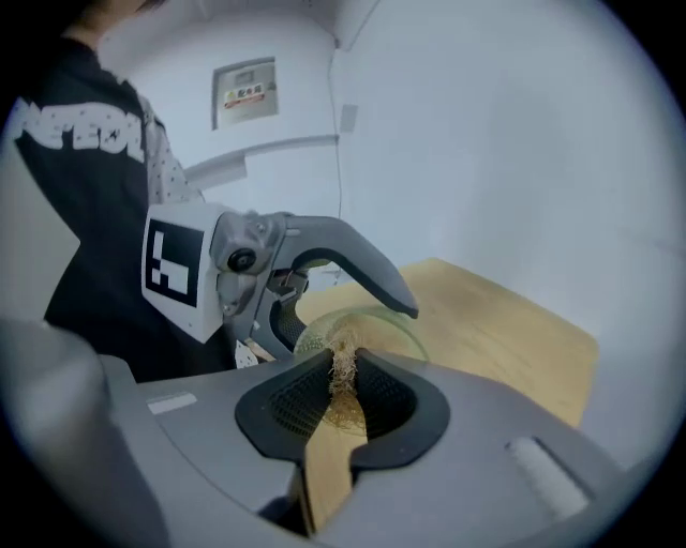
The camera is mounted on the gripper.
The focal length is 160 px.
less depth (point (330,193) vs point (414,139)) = point (414,139)
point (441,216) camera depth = 52.6 cm
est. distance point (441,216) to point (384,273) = 56.8 cm
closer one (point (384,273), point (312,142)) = point (384,273)
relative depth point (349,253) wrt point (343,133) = -85.7 cm
